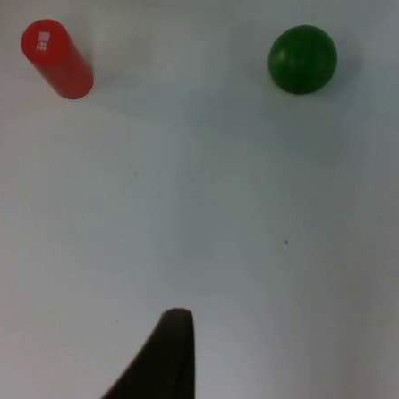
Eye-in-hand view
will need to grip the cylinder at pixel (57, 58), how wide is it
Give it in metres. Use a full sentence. The span of the cylinder at pixel (57, 58) from edge to edge is 0.027 metres.
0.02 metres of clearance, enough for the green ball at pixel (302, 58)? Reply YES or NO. NO
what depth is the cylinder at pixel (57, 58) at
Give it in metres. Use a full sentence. The distance from the camera to the cylinder at pixel (57, 58) is 0.329 metres.
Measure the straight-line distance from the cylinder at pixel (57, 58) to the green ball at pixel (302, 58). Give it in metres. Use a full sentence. Going straight from the cylinder at pixel (57, 58) to the green ball at pixel (302, 58) covers 0.150 metres.
